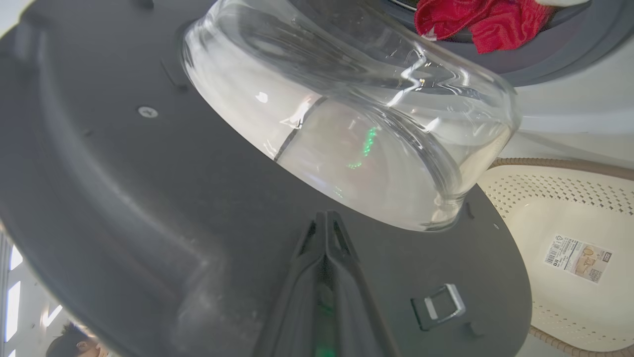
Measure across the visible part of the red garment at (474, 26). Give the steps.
Physical size ~ 13.7 cm
Opposite edges: (416, 26), (542, 26)
Apparent size = 542 - 416 = 126 px
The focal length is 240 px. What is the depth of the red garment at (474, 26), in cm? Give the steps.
Depth = focal length * physical size / apparent size = 240 * 13.7 / 126 = 26.1 cm
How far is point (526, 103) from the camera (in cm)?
26.9
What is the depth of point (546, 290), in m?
0.374
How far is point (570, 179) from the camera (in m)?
0.352
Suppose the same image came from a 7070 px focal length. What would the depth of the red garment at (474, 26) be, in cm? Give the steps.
Depth = focal length * physical size / apparent size = 7070 * 13.7 / 126 = 768.7 cm
